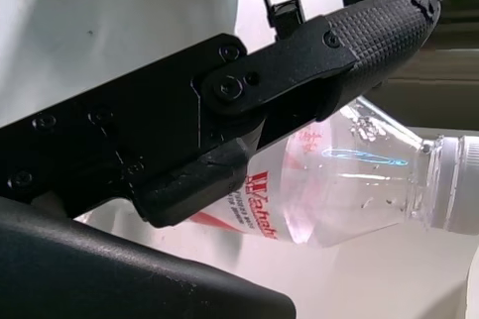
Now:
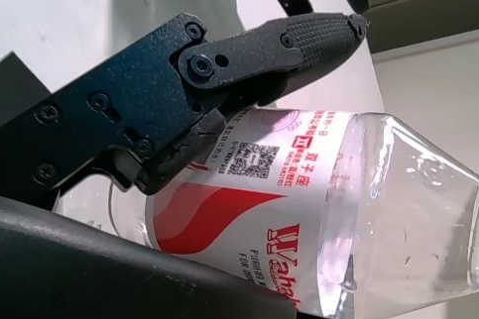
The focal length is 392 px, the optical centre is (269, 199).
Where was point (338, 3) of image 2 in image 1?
hidden
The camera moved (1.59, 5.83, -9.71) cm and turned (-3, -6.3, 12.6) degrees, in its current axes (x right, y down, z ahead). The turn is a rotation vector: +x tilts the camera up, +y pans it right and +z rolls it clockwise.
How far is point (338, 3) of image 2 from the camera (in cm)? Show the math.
Match in image 1: hidden, so can't triangulate
Depth by eye: about 70.3 cm
